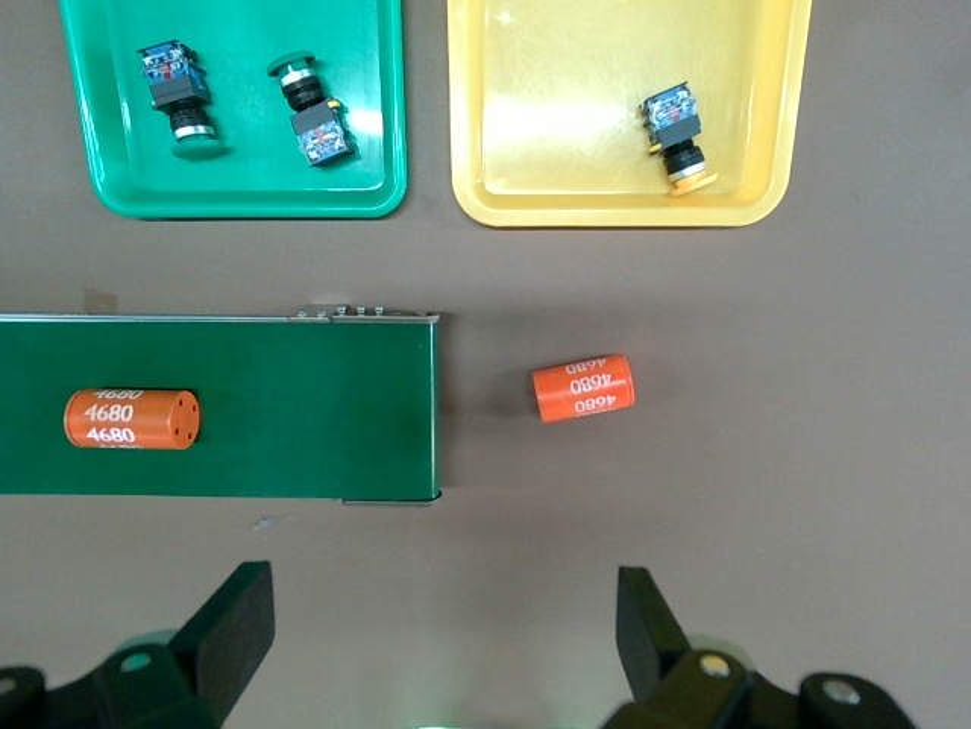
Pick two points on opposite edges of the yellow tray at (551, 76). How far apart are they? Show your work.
True size ≈ 26.5 cm
Edges: (451, 113), (795, 113)
Size in the image = 795 - 451 = 344 px
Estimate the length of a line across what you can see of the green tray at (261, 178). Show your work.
True size ≈ 25.3 cm
Edges: (79, 109), (404, 109)
Size in the image = 404 - 79 = 325 px
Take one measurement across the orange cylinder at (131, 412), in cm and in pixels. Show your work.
True size ≈ 4.4 cm
Edges: (131, 446), (132, 389)
Size in the image = √((132 - 131)² + (446 - 389)²) = 57 px
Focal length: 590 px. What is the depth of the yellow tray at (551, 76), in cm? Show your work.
Depth = focal length · true size / size in the image = 590 · 26.5 / 344 = 45.5 cm
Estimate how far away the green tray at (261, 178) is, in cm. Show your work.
Depth = focal length · true size / size in the image = 590 · 25.3 / 325 = 45.9 cm
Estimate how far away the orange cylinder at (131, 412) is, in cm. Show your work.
Depth = focal length · true size / size in the image = 590 · 4.4 / 57 = 45.5 cm
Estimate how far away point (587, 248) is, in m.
0.502
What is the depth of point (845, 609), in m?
0.601
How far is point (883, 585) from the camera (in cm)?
59.2
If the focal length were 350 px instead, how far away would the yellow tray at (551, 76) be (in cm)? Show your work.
Depth = focal length · true size / size in the image = 350 · 26.5 / 344 = 27.0 cm
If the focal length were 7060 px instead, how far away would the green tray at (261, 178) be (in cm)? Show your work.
Depth = focal length · true size / size in the image = 7060 · 25.3 / 325 = 549.6 cm
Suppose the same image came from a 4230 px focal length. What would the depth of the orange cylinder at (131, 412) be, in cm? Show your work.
Depth = focal length · true size / size in the image = 4230 · 4.4 / 57 = 326.5 cm
